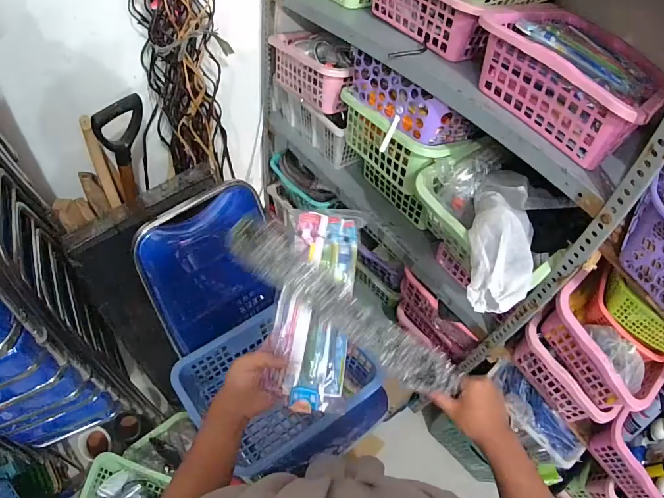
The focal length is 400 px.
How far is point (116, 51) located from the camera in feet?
2.582

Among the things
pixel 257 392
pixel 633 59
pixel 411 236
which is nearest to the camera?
pixel 257 392

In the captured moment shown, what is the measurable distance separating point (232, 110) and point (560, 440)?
1.343m

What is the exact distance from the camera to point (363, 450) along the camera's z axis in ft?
4.312

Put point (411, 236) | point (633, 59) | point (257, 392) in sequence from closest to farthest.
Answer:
point (257, 392)
point (633, 59)
point (411, 236)

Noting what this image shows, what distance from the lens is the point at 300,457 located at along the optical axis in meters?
0.861

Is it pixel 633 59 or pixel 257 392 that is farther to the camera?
pixel 633 59

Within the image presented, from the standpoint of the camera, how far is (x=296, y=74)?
3.250ft

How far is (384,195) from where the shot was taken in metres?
1.047

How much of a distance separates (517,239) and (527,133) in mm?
182

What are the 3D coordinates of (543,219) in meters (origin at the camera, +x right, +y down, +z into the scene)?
(0.398, -0.048, 0.683)

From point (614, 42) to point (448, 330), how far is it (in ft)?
2.680

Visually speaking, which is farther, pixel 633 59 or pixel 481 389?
pixel 633 59

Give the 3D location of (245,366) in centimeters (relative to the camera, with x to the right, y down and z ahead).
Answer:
(-9.9, 13.8, 44.8)

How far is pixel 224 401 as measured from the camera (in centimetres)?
43.8

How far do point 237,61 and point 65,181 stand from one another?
0.613 m

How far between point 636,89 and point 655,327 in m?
0.429

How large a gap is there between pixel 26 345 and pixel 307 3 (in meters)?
0.942

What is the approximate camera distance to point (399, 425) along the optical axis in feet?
4.290

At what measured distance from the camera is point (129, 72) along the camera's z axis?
2.819 feet

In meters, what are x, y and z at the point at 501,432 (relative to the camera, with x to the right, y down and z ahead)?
(0.211, 0.235, 0.439)

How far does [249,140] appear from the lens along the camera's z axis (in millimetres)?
1310
